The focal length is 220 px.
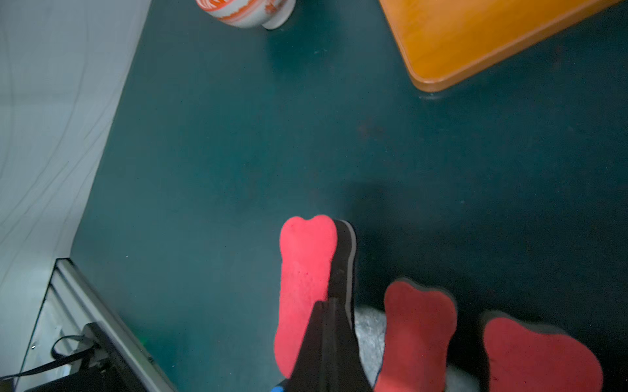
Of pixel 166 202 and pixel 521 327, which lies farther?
pixel 166 202

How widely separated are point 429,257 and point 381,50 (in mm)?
155

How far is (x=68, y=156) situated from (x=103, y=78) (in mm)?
144

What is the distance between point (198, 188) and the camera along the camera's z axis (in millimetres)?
256

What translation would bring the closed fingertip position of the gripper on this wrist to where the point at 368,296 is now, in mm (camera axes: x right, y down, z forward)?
(30, 14, 53)

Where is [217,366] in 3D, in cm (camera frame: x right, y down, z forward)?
(-8.7, 14.2, 19.3)

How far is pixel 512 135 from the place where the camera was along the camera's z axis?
129mm

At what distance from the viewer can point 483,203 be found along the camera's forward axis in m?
0.129

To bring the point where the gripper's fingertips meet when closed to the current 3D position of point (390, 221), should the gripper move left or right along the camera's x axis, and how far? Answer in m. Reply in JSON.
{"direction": "right", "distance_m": 0.046}

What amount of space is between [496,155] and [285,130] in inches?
6.39

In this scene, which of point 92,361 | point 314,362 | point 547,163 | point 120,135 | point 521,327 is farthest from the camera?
point 120,135

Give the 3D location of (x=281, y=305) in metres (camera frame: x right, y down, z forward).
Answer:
(-0.016, 0.049, 0.102)

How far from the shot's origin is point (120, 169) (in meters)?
0.362

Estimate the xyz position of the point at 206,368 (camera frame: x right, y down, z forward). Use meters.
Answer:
(-0.100, 0.148, 0.199)

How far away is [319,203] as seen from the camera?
0.179 meters

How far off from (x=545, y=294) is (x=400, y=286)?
0.072m

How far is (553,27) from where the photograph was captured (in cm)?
12.7

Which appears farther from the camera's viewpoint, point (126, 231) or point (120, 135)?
point (120, 135)

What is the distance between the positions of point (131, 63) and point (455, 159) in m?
0.578

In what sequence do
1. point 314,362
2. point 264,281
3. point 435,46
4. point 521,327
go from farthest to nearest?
point 264,281
point 435,46
point 521,327
point 314,362

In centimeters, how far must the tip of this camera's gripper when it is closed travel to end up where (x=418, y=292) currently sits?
4.9

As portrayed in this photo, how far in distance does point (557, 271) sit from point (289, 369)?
0.448 ft

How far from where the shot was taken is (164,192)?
28.7 cm

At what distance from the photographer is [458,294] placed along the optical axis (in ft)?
0.413

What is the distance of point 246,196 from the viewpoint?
0.218 meters

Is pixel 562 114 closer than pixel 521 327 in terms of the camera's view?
No

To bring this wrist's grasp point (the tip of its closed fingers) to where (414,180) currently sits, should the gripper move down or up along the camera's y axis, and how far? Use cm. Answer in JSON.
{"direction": "up", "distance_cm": 5.9}
